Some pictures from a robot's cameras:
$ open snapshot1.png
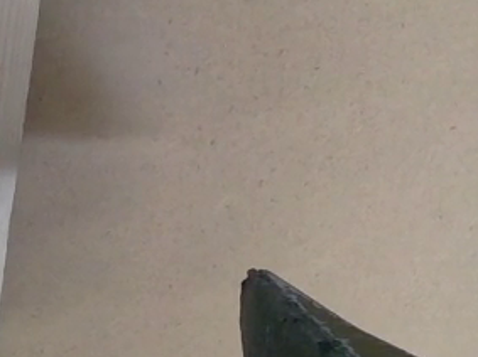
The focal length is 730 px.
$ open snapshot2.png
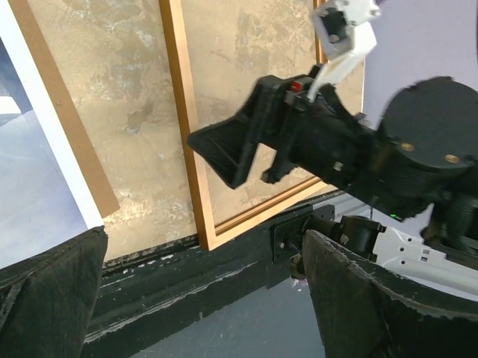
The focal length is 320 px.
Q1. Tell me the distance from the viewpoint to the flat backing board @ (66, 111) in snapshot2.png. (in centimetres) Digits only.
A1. 29.4

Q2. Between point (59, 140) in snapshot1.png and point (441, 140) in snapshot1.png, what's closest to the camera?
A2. point (59, 140) in snapshot1.png

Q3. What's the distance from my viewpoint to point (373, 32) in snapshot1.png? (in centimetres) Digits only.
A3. 20.7

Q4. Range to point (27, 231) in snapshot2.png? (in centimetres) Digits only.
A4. 28.3

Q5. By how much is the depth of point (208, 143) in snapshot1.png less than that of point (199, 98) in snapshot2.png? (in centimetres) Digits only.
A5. 21.0

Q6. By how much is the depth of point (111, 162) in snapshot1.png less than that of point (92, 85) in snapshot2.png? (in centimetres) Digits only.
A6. 12.5

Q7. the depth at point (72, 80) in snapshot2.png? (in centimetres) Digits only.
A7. 29.7

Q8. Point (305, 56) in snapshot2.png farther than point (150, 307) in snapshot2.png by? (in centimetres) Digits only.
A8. 16.5

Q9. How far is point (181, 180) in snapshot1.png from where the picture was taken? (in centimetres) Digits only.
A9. 20.1

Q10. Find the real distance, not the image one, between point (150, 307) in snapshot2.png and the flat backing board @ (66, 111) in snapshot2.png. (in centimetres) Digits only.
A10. 25.0

